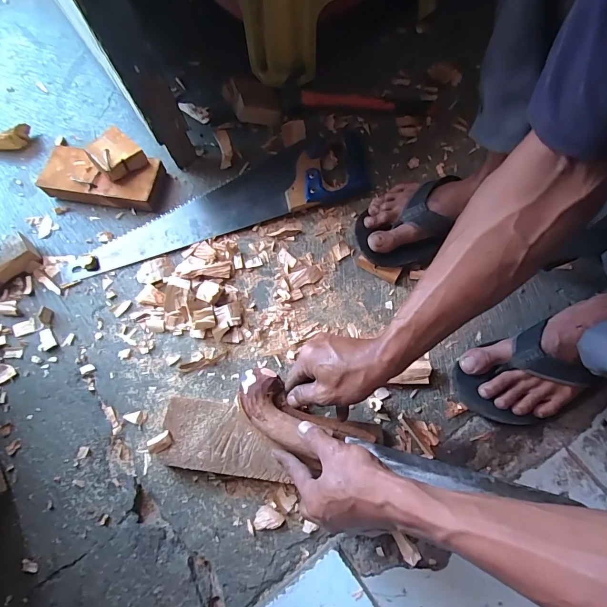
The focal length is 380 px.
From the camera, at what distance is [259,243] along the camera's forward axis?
574mm

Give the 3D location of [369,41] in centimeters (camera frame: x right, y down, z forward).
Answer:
(11.4, -45.7, 66.2)

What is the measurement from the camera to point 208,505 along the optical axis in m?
0.471

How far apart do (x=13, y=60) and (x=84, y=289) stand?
0.481m

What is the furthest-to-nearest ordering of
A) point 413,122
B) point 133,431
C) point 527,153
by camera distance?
point 413,122 > point 133,431 > point 527,153

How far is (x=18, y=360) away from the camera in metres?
0.526

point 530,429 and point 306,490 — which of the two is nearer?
point 306,490

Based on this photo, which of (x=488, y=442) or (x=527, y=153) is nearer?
(x=527, y=153)

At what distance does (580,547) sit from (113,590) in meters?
0.489

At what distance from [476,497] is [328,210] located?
1.399 feet

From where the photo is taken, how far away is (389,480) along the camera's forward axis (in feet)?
1.067

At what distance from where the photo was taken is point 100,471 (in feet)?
1.593

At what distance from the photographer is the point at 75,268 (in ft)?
1.854

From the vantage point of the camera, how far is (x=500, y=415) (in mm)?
480

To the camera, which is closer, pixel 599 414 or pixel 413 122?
pixel 599 414

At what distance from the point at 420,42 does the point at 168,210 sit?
563 mm

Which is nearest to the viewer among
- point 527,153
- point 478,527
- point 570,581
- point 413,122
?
point 570,581

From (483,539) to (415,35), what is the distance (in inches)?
30.91

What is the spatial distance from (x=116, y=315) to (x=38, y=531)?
281 millimetres

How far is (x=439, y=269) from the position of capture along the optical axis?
0.355 m

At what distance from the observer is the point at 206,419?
47.6 centimetres

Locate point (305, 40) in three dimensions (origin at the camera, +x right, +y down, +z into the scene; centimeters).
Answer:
(0.3, -40.9, 59.0)

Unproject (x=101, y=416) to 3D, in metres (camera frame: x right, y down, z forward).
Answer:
(-0.269, 0.150, 0.506)
